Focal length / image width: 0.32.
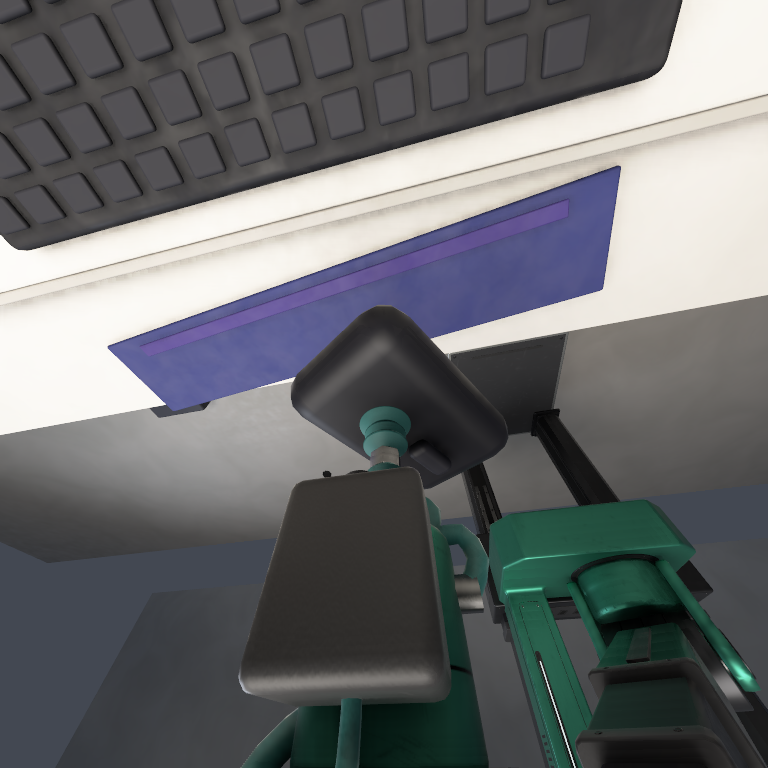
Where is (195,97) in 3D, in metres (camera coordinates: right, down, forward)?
(-0.144, -0.219, 0.211)

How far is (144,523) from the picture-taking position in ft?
7.100

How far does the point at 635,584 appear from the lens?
487 mm

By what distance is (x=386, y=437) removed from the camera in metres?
0.118

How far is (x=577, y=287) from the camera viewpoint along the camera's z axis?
34.3 centimetres

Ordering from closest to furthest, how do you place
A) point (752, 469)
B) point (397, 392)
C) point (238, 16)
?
point (397, 392) < point (238, 16) < point (752, 469)

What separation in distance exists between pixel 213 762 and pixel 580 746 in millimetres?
3393

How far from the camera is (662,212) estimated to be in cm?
30.2

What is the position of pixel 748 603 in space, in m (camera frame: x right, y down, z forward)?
(2.732, 1.645, 2.075)

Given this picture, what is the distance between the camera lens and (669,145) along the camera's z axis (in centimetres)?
26.9

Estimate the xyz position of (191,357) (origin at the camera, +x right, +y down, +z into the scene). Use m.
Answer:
(-0.278, -0.038, 0.400)

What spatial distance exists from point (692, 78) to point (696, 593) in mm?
920

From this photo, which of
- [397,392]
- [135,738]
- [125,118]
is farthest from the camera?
[135,738]

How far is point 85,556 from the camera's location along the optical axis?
2.511 m

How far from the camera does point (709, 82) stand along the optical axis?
0.225 meters

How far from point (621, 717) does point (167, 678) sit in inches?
152.28

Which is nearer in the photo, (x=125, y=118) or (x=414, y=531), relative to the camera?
(x=414, y=531)

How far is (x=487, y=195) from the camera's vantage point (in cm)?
29.2

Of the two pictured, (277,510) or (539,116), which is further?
(277,510)

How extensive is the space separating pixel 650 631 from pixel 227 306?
759 millimetres

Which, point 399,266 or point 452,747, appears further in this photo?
point 399,266

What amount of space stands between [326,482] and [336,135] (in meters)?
0.274

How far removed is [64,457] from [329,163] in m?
2.473
